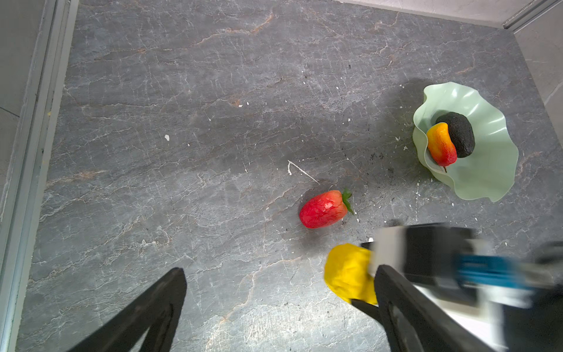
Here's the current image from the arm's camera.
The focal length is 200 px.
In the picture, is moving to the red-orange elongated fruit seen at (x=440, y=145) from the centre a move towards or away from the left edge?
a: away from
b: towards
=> a
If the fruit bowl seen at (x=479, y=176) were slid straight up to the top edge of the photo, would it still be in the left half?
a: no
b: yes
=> a
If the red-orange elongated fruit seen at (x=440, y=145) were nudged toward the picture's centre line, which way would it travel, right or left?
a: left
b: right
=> a
